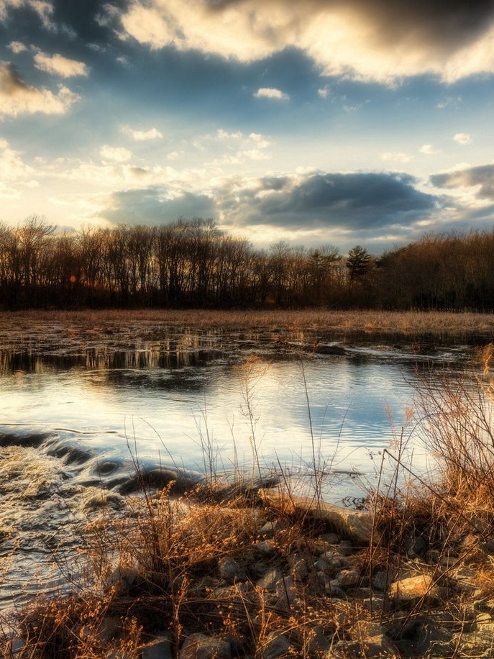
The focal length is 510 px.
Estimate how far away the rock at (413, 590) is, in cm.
345.0
